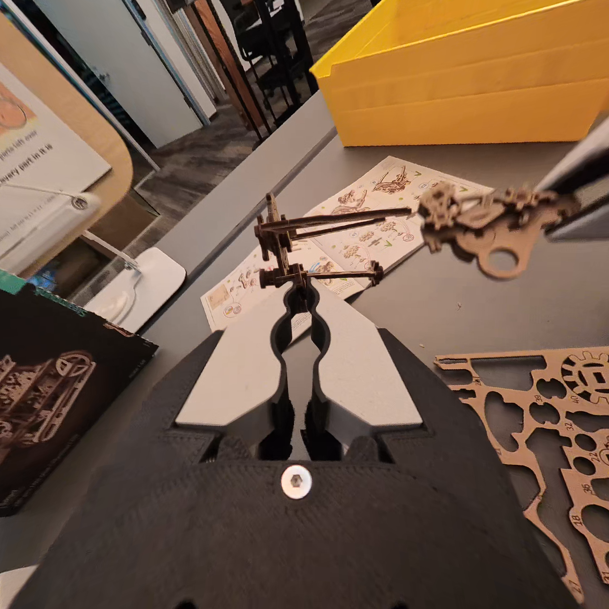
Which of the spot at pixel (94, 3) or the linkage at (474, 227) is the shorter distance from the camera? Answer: the linkage at (474, 227)
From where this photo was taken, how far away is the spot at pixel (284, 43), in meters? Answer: 1.98 meters
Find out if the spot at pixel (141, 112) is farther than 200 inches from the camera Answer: no
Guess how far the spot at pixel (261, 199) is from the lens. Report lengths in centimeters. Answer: 40 centimeters
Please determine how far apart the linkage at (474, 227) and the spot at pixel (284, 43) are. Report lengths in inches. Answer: 108 inches
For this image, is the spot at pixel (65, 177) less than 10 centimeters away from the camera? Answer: no
